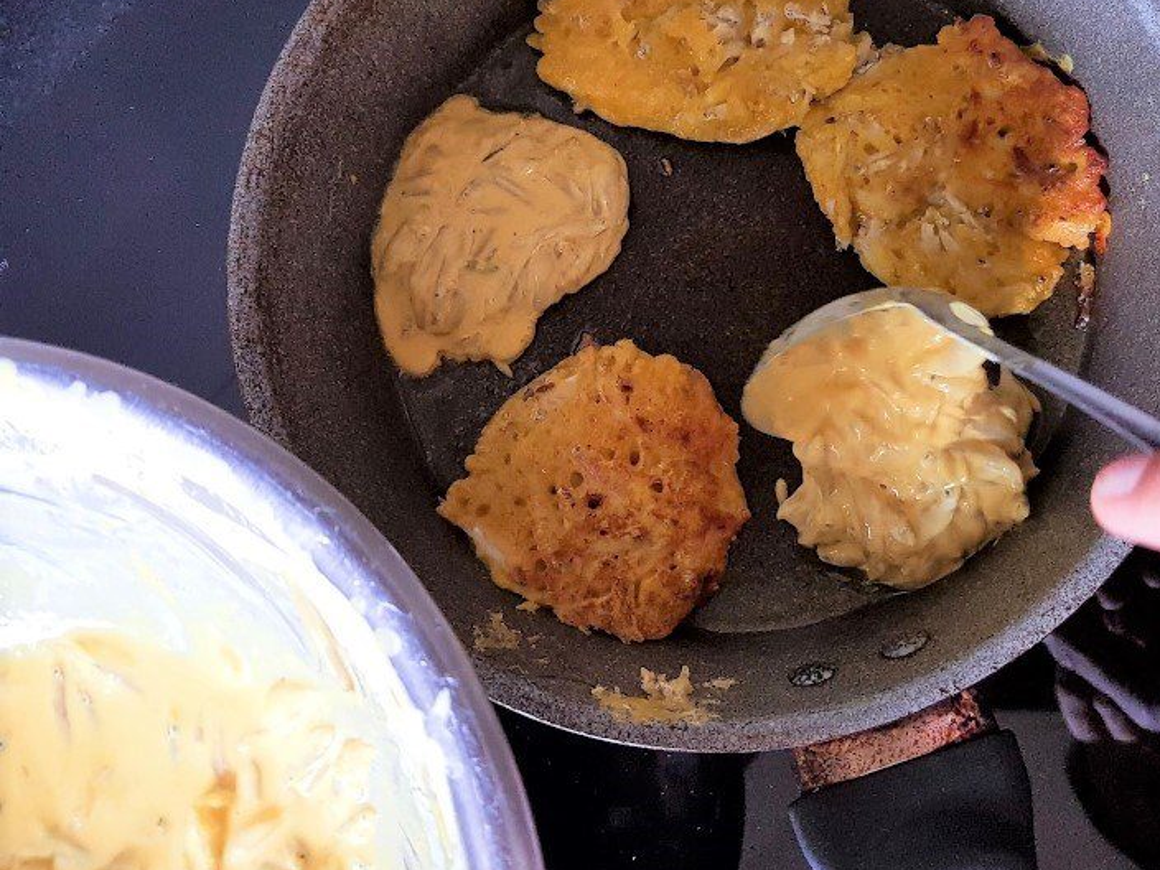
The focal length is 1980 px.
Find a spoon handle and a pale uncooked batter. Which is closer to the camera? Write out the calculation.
Spoon handle: pixel (1089, 399), depth ≈ 43.5 cm
Pale uncooked batter: pixel (897, 444), depth ≈ 48.5 cm
Comparison: 43.5 < 48.5
Answer: spoon handle
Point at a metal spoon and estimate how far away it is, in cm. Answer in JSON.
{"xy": [997, 353], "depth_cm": 46.4}
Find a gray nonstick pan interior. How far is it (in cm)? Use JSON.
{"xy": [724, 228], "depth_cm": 51.8}
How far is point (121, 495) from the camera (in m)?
0.39
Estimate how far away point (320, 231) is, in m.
0.49
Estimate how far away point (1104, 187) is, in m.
0.50
